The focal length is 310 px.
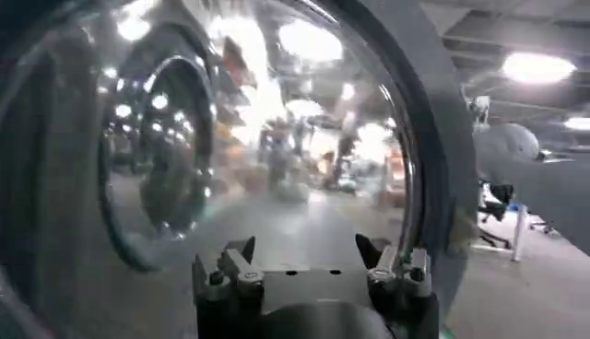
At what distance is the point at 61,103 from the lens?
400 millimetres

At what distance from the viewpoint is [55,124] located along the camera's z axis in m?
0.401

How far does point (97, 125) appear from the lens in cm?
45.8

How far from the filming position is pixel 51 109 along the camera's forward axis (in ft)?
1.286
